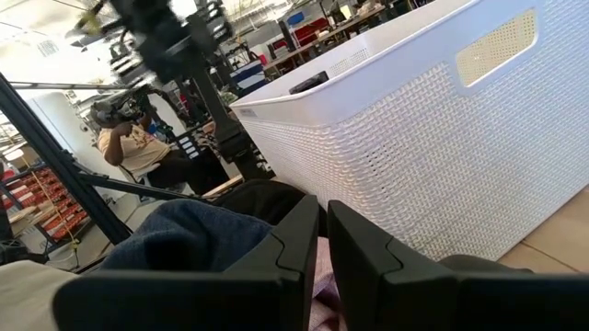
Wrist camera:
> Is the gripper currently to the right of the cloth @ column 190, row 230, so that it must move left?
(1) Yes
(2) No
1
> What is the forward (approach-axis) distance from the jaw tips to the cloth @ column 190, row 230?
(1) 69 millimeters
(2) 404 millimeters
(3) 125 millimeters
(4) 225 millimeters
3
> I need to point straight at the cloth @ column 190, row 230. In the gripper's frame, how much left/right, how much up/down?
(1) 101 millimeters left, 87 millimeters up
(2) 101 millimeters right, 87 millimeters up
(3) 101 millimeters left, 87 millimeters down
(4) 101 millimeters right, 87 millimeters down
3
